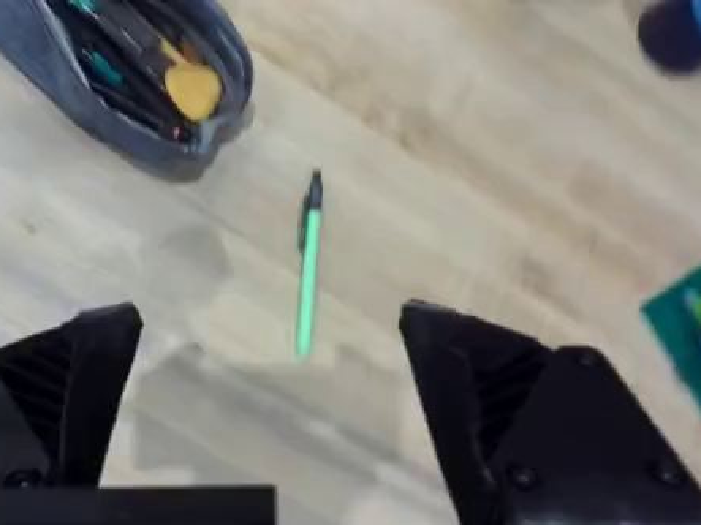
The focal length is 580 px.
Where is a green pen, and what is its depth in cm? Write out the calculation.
Position in the image: (314, 196)
Endpoints: (302, 358), (313, 173)
Size in pixels = sqrt((313 - 302)^2 + (358 - 173)^2) = 185 px
Physical size: about 14.2 cm
Distance from the camera = focal length * physical size / size in pixels = 580 * 14.2 / 185 = 44.5 cm
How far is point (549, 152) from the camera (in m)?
0.490
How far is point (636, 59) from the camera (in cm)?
51.6
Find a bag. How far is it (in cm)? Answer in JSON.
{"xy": [22, 26], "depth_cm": 37.8}
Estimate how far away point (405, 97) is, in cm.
47.4
